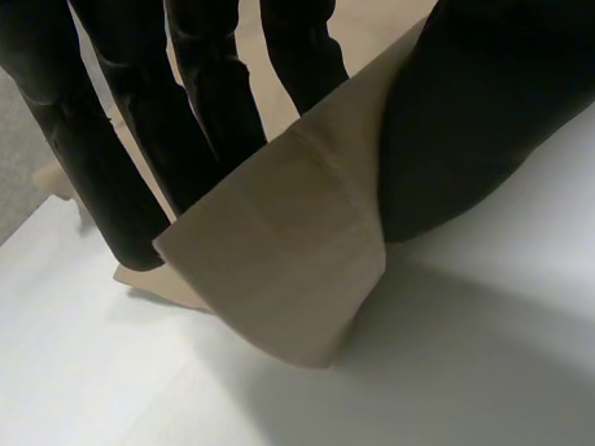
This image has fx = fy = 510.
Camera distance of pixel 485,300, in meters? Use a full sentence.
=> The depth of pixel 485,300 is 0.151 m.
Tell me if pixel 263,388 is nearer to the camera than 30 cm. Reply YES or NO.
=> YES.
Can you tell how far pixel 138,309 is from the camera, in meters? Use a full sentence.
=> From the viewpoint of this photo, pixel 138,309 is 0.278 m away.
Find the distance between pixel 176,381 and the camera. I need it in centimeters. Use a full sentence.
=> Seen from the camera, pixel 176,381 lies at a depth of 21.0 cm.
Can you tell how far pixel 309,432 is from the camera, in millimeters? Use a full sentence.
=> The range from the camera to pixel 309,432 is 152 mm.
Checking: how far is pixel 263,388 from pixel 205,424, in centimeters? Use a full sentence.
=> The straight-line distance between pixel 263,388 and pixel 205,424 is 2.7 cm.
